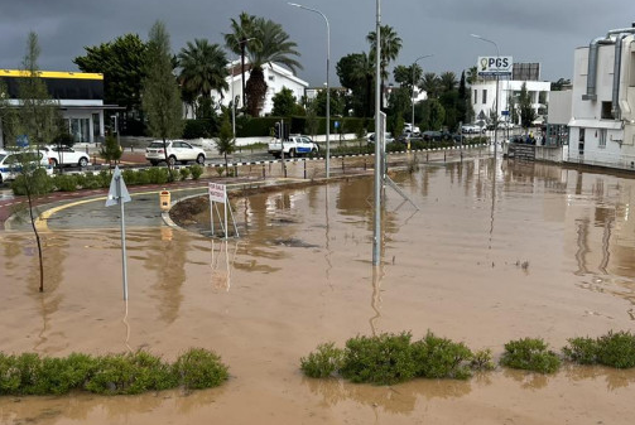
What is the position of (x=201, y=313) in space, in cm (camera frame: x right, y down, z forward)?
(-234, 206, 1658)

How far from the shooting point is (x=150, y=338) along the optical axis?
14.9m

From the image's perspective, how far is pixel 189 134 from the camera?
240 feet

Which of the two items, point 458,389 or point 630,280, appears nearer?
point 458,389

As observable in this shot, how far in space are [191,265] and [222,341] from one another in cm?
725

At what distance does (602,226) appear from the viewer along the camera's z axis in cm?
2985

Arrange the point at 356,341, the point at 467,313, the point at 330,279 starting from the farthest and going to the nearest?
the point at 330,279
the point at 467,313
the point at 356,341

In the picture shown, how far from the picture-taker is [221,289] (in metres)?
18.7

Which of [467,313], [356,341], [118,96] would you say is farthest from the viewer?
[118,96]

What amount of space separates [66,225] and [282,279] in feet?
37.8

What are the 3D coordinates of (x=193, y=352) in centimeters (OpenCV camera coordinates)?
(-191, 218, 1263)

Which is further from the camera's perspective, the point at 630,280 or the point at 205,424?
the point at 630,280

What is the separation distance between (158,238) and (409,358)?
1495cm

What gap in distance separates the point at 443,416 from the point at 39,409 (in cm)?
562

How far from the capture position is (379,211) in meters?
20.5

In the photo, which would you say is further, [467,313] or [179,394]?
[467,313]

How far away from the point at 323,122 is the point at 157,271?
5986cm

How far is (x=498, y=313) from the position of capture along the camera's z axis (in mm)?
16599

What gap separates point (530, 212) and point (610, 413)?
23.6m

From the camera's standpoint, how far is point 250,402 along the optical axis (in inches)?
455

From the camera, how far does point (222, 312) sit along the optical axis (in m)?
16.6

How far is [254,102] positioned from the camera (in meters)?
79.4

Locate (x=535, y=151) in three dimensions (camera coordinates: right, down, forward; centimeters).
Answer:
(1817, -505, 6623)
